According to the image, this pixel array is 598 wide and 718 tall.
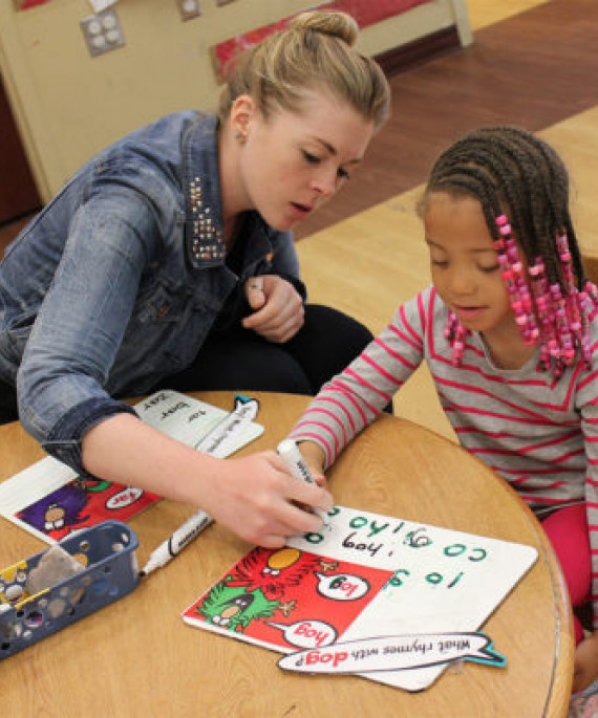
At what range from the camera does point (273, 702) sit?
0.85 metres

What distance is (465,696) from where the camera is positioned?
823 millimetres

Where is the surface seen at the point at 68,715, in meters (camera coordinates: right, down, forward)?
(-0.21, 0.33, 0.89)

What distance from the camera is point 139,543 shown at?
3.50ft

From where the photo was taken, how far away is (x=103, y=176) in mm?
1396

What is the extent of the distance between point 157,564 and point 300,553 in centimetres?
16

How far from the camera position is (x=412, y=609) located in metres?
0.92

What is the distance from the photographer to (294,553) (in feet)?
3.41

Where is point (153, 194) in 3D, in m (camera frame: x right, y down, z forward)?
(-0.21, -0.24, 1.38)

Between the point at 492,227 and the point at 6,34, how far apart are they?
10.9ft

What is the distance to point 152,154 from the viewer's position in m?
1.45

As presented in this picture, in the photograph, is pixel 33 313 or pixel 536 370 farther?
pixel 33 313

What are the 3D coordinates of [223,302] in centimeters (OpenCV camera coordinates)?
(-13, -9, 160)

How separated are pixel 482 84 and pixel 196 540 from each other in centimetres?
395

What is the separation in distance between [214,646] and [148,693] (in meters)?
0.08

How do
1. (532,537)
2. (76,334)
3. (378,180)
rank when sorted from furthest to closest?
(378,180)
(76,334)
(532,537)

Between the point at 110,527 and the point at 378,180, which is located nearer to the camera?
the point at 110,527

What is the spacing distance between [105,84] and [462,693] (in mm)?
3774

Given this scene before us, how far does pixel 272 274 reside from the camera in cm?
180

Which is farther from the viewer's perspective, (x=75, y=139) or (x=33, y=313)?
(x=75, y=139)

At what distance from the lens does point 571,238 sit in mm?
1157

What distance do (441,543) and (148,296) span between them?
2.18ft

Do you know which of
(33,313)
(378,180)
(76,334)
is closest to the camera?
(76,334)
